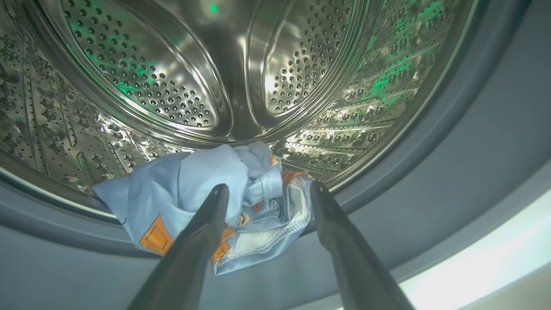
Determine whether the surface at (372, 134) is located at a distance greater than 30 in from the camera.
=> No.
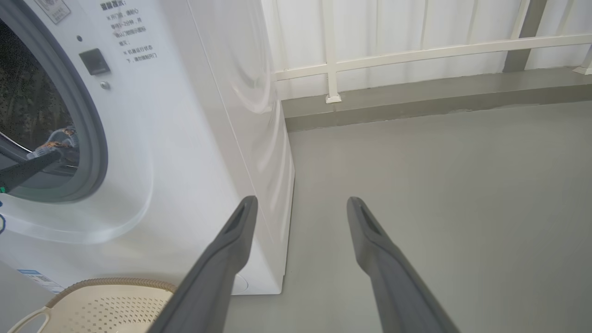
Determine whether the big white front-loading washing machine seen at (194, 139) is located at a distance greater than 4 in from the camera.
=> Yes.
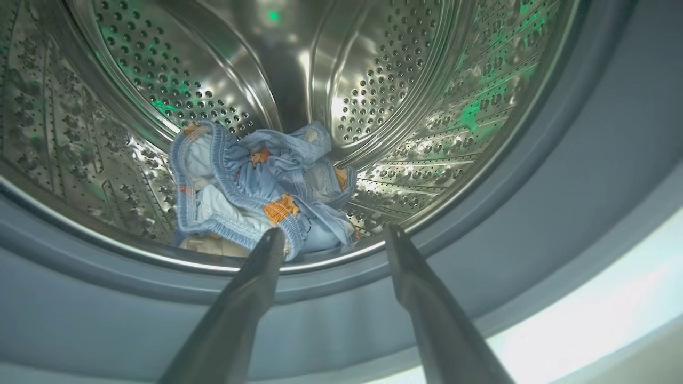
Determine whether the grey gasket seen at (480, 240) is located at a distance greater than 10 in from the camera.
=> No.
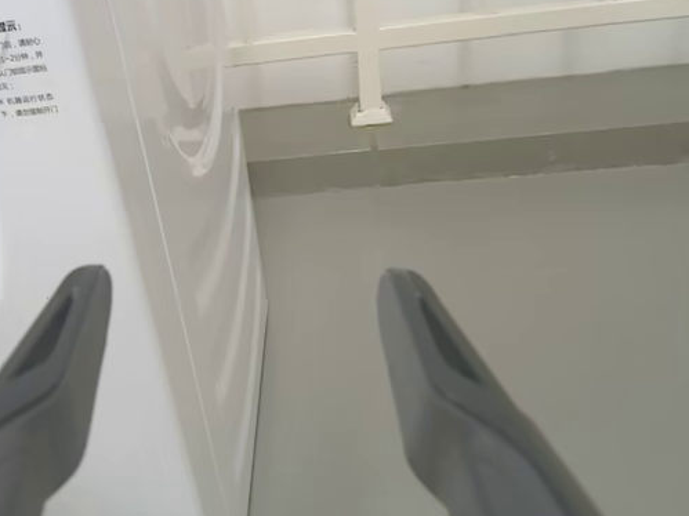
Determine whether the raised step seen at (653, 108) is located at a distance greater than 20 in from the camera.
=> Yes.
